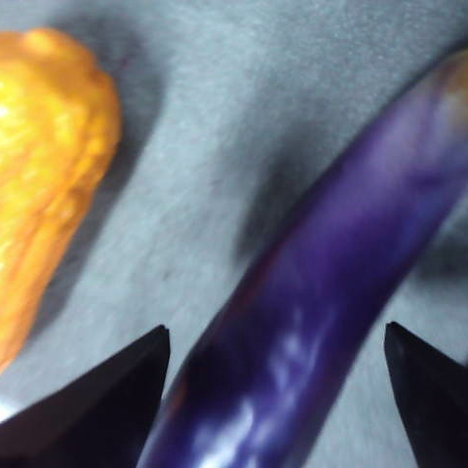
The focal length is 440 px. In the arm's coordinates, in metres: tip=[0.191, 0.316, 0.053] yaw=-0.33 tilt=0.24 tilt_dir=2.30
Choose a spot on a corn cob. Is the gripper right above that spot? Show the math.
Corn cob: pixel (16, 195)
Spot straight below the gripper: (280, 338)
Offset right in the image ≈ -0.072 m
Offset up in the image ≈ 0.039 m
Image right, in the arm's axes = (cos(yaw), sin(yaw)) = (cos(-0.33), sin(-0.33)) = (0.946, -0.324)
Image up, in the arm's axes = (-sin(yaw), cos(yaw)) = (0.324, 0.946)
Move = offset right × image right + offset up × image up = -0.072 × (0.946, -0.324) + 0.039 × (0.324, 0.946) = (-0.055, 0.060) m
Target = tip + move = (0.191, 0.316) + (-0.055, 0.060) = (0.136, 0.376) m
Length of the move = √((-0.055)² + 0.060²) = 0.081 m
Lined up (within 0.02 m)? 0.081 ≥ 0.02, so no
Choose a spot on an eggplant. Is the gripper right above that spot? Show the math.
Eggplant: pixel (347, 283)
Spot straight below the gripper: (280, 338)
Offset right in the image ≈ 0.017 m
Offset up in the image ≈ 0.018 m
Image right, in the arm's axes = (cos(yaw), sin(yaw)) = (cos(-0.33), sin(-0.33)) = (0.946, -0.324)
Image up, in the arm's axes = (-sin(yaw), cos(yaw)) = (0.324, 0.946)
Move = offset right × image right + offset up × image up = 0.017 × (0.946, -0.324) + 0.018 × (0.324, 0.946) = (0.022, 0.012) m
Target = tip + move = (0.191, 0.316) + (0.022, 0.012) = (0.213, 0.328) m
Length of the move = √(0.022² + 0.012²) = 0.025 m
Lined up (within 0.02 m)? 0.025 ≥ 0.02, so no
